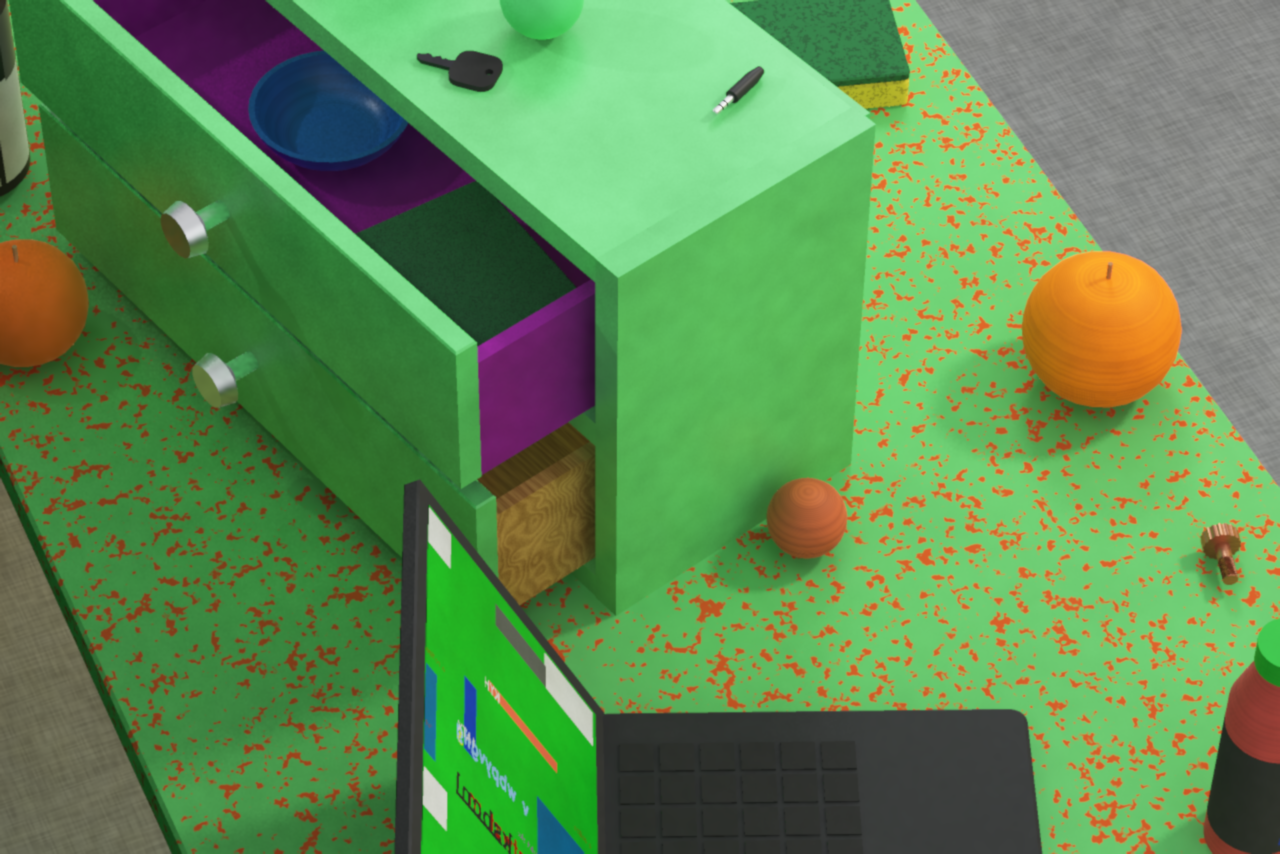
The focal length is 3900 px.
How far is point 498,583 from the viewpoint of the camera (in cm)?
177.1

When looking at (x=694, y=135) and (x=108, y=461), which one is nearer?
(x=694, y=135)

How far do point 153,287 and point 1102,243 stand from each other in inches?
57.94

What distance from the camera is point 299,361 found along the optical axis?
1.883 metres

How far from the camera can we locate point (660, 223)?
1751mm

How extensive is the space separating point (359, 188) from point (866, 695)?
0.352m

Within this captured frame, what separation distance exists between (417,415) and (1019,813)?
13.17 inches

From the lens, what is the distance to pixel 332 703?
1863 millimetres

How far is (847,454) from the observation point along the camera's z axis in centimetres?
196.1

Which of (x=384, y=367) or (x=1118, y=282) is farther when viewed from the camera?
(x=1118, y=282)

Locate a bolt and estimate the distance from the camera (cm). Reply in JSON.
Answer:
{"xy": [1222, 549], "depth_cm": 191.6}

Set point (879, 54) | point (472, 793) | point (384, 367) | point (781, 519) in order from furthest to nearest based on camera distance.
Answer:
point (879, 54) > point (781, 519) > point (384, 367) > point (472, 793)

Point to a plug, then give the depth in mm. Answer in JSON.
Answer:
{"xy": [740, 89], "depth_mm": 1802}

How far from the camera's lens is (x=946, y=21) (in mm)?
3496

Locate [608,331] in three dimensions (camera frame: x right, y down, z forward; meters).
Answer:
(-0.014, -0.043, 1.760)

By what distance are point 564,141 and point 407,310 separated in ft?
0.379

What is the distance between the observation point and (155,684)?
1.870 metres

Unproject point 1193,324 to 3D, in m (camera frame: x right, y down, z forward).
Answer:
(0.461, -0.085, 3.244)

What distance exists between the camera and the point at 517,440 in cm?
179.8
